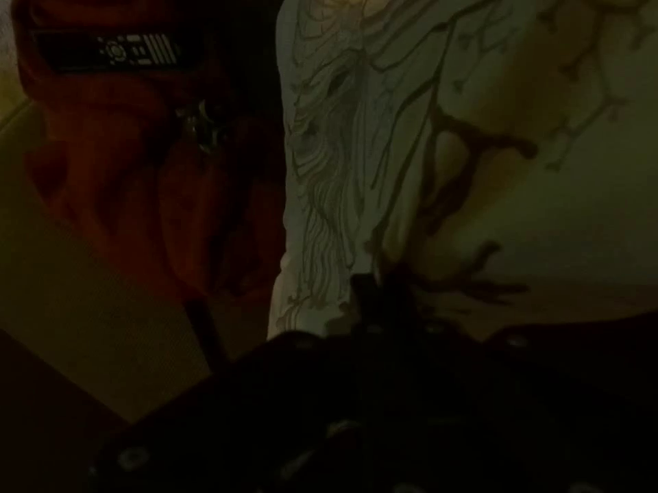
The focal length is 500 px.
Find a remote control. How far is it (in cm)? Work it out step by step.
Location: (120, 51)
Edges: (116, 34), (116, 71)
Size in the image = 71 − 34 = 37 px
Physical size ≈ 4.7 cm
Depth = focal length × physical size ÷ size in the image = 500 × 4.7 ÷ 37 = 63.5 cm
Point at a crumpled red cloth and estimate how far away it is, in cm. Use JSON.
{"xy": [120, 171], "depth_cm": 66.9}
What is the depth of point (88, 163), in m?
0.66
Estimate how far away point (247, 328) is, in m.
0.74
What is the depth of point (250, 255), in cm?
67.9
